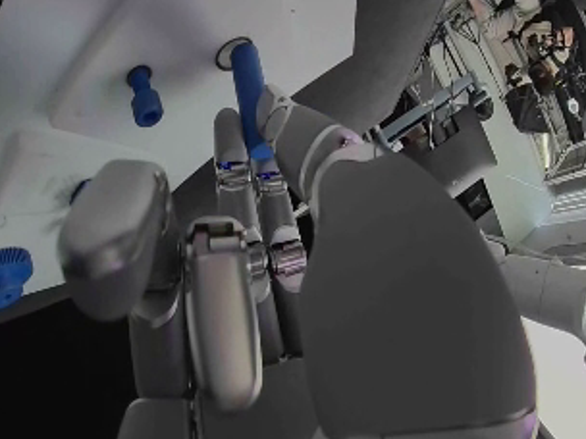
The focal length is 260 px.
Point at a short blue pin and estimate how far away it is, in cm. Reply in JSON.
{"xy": [143, 95], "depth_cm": 9.1}
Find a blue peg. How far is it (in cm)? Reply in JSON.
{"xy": [249, 99], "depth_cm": 13.0}
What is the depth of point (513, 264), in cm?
39.4
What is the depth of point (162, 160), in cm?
17.7
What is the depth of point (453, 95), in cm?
129.6
